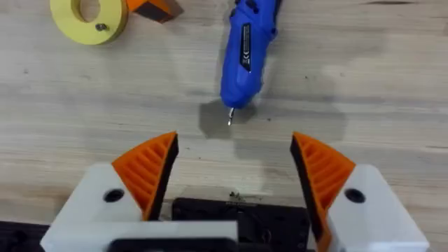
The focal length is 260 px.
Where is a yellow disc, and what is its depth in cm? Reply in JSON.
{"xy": [80, 30], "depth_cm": 31.5}
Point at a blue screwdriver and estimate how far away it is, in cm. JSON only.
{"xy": [254, 12], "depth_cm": 27.8}
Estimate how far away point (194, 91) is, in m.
0.344
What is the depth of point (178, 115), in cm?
35.4
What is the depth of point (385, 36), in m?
0.312
